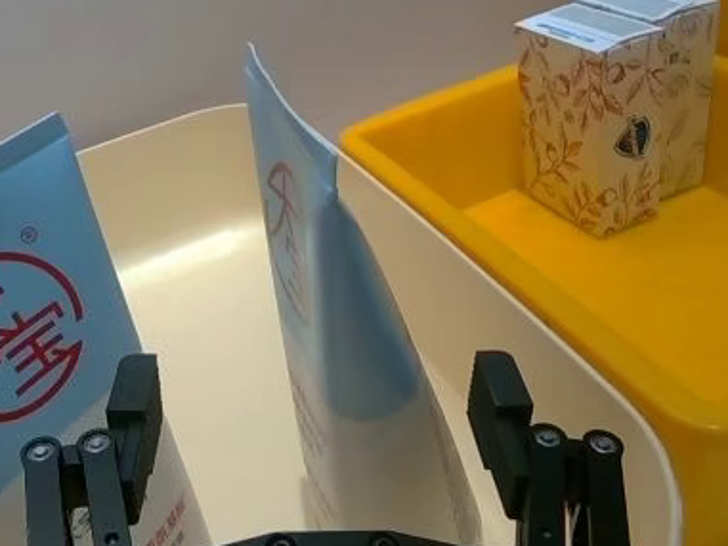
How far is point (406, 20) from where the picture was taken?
469 mm

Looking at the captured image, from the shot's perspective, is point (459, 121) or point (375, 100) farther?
point (375, 100)

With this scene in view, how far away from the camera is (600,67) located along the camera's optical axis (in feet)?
1.08

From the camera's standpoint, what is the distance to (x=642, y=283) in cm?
35.4

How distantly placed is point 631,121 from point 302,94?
0.20 meters

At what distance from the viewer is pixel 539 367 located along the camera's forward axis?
0.24 metres

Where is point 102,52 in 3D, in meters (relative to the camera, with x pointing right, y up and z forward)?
(-0.142, 0.120, 0.392)

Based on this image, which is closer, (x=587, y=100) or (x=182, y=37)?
(x=587, y=100)

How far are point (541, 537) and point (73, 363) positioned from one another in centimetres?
11.4

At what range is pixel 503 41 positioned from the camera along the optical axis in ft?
1.68

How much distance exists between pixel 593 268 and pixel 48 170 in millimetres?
267

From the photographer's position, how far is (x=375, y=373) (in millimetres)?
160

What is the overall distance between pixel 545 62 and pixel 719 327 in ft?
0.46

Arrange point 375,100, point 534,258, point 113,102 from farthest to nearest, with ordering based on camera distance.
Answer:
point 375,100 → point 113,102 → point 534,258

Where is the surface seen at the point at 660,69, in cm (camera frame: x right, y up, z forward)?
(13.1, 9.1, 34.2)

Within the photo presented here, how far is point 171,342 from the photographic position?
379 millimetres

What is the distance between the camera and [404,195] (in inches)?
12.72

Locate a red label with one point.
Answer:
(285,212)
